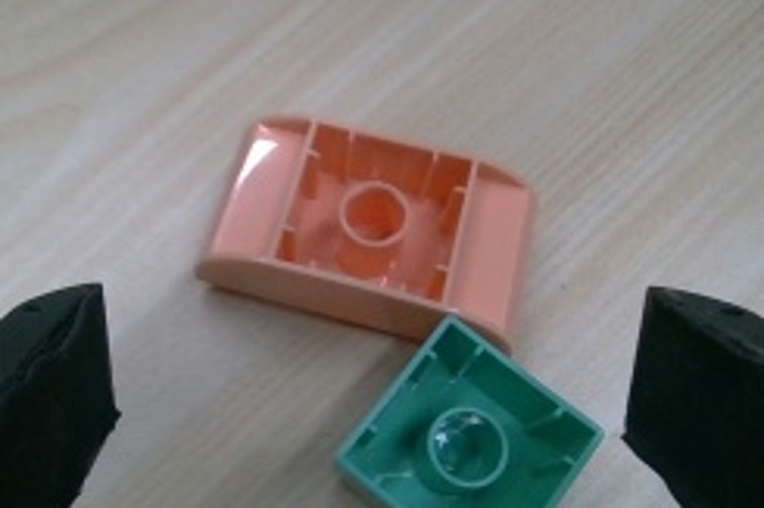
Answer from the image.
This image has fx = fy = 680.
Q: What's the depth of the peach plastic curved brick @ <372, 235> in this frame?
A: 0.130 meters
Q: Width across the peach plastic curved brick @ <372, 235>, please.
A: 0.035 meters
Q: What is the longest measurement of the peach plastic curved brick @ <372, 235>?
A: 0.057 meters
